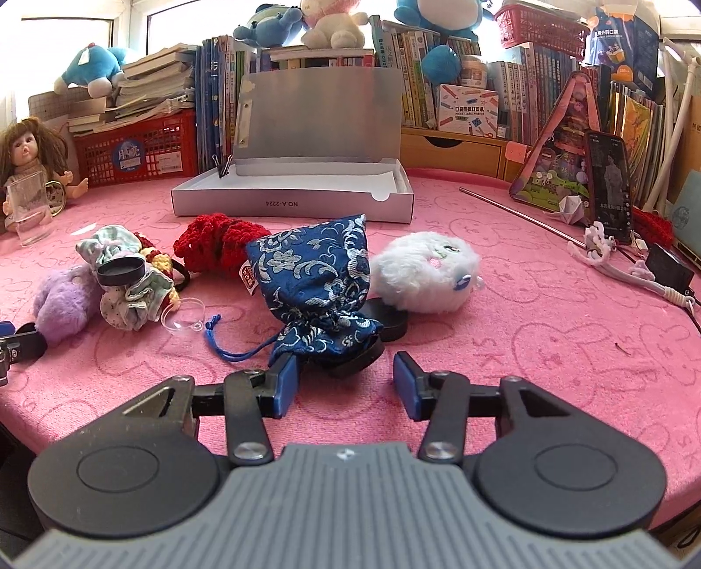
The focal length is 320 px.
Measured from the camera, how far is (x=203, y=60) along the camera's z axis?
49.5 centimetres

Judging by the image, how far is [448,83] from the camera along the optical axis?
0.52 m

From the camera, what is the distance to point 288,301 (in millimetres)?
158

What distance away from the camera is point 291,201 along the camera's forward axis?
1.153 ft

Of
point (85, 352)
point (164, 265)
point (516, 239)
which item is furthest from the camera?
point (516, 239)

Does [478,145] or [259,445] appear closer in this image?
[259,445]

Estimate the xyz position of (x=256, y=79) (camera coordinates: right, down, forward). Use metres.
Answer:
(-0.174, -0.386, 0.531)

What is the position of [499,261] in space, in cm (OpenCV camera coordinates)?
(14.6, -1.6, 28.8)

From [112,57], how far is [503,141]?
884 millimetres

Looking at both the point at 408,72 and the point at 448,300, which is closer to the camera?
the point at 448,300

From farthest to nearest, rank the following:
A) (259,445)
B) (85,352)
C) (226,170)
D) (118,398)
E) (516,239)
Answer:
(226,170), (516,239), (85,352), (118,398), (259,445)

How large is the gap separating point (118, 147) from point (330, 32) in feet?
1.74

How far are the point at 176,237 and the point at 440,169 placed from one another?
0.46 metres

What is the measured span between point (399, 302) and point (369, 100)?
470 mm

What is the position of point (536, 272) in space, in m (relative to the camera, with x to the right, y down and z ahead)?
(0.179, -0.005, 0.270)

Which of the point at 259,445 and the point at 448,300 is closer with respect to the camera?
the point at 259,445

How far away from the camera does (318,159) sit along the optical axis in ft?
1.76

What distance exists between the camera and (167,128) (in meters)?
0.55

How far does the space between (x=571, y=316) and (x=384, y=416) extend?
0.17 metres

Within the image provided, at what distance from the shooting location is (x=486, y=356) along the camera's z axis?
0.18 metres

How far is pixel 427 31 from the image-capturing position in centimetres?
50.6

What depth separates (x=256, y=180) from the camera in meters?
0.52

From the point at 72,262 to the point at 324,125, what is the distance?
18.23 inches
